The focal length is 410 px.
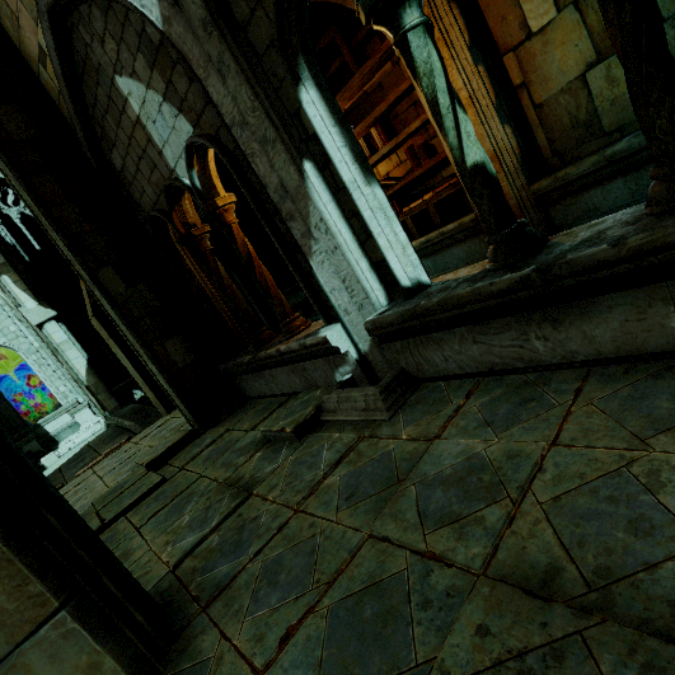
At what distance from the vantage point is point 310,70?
305cm

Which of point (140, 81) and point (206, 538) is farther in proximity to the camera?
point (140, 81)

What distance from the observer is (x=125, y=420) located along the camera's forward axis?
39.5ft

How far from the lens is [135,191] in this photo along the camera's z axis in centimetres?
615

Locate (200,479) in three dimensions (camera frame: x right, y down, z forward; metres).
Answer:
(-1.58, 1.66, 4.82)

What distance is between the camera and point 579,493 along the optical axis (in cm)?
175

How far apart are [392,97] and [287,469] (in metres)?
5.63

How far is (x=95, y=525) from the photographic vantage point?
198 inches

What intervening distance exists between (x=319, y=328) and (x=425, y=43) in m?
2.85

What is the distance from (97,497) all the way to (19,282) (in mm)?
14740

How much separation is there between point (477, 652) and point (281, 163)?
3.55 m

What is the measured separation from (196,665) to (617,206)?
613 centimetres

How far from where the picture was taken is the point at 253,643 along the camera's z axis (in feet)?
6.80

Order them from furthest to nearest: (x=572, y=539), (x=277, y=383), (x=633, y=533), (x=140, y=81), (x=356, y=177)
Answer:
(x=277, y=383)
(x=140, y=81)
(x=356, y=177)
(x=572, y=539)
(x=633, y=533)

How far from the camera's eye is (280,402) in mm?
5735

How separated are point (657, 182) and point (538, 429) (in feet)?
4.66

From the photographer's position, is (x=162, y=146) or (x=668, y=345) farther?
(x=162, y=146)

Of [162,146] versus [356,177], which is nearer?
[356,177]

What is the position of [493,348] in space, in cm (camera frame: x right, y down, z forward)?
(117, 9, 296)

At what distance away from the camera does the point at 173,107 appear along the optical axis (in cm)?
441

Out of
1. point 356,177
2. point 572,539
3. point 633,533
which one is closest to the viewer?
point 633,533

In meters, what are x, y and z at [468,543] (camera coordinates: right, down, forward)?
(0.61, 0.95, 1.84)

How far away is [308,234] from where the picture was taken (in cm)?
386
